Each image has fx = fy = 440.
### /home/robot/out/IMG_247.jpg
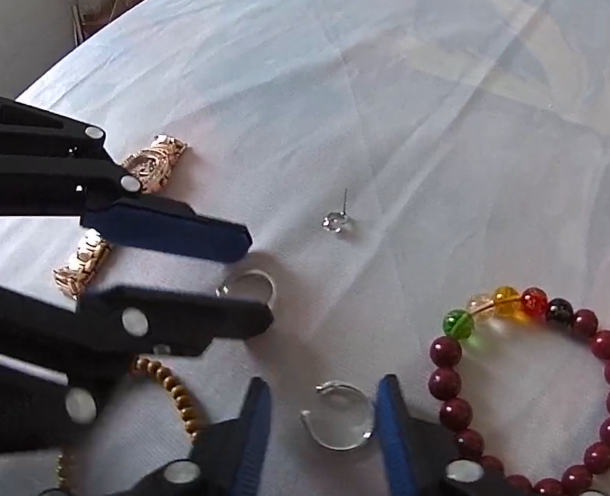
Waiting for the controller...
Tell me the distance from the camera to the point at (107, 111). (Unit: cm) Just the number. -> 24.6
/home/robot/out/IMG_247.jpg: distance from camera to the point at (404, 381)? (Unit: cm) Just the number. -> 12.6
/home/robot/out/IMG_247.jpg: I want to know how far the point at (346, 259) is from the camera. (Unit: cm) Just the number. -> 15.4
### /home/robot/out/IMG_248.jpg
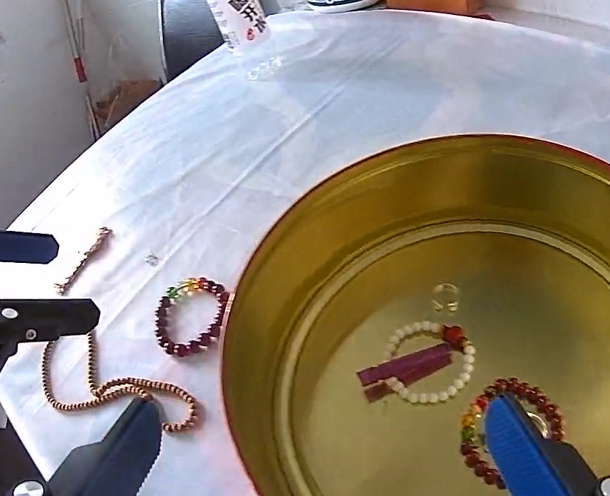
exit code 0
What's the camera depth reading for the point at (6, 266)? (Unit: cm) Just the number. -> 47.0
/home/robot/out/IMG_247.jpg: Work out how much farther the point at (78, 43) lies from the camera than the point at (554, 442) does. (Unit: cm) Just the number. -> 107.7
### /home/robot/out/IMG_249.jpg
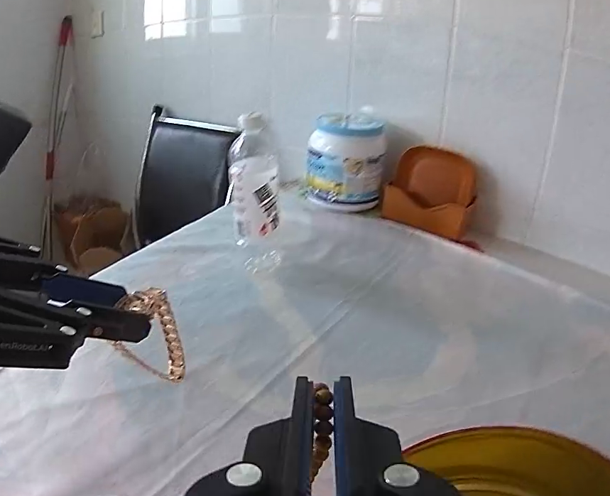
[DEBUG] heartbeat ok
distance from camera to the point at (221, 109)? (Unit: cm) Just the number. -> 103.2
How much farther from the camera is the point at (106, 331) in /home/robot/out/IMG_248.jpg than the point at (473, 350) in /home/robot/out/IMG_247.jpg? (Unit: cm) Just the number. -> 21.8
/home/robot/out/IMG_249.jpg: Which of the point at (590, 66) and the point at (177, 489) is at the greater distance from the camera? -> point at (590, 66)
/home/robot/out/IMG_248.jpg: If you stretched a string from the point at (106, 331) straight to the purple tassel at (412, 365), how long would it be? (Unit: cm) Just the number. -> 25.5
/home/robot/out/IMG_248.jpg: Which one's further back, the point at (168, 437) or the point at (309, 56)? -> point at (309, 56)
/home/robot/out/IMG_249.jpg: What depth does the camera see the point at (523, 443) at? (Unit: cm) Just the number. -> 28.4
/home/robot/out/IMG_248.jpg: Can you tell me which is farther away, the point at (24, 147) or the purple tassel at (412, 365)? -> point at (24, 147)
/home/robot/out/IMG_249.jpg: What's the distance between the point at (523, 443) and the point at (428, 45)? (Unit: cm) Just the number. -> 66.3
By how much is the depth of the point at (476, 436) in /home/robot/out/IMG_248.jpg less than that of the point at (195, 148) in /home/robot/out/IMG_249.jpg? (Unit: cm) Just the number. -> 84.2
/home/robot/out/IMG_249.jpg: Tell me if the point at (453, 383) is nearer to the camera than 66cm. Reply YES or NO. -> YES
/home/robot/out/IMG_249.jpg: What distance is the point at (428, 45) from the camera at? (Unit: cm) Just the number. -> 69.8
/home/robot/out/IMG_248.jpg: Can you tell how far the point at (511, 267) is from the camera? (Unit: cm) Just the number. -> 28.0
